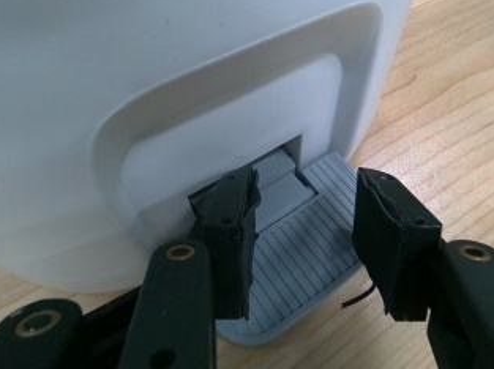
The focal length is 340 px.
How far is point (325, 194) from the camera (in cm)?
10.5
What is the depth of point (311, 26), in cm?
6.7
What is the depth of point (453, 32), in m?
0.197
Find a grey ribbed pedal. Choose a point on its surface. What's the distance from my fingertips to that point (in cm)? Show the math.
Where the fingertips would meet: at (305, 202), depth: about 11.4 cm
Grey ribbed pedal: at (305, 262), depth: about 9.5 cm
Ahead = object depth - fingertip depth = 9.5 - 11.4 = -1.9 cm
Right of the fingertips: about -0.2 cm
Down from the fingertips: about 1.5 cm
Straight-line distance = sqrt(ahead^2 + right^2 + down^2) = sqrt((-1.9)^2 + (-0.2)^2 + 1.5^2) = 2.4 cm
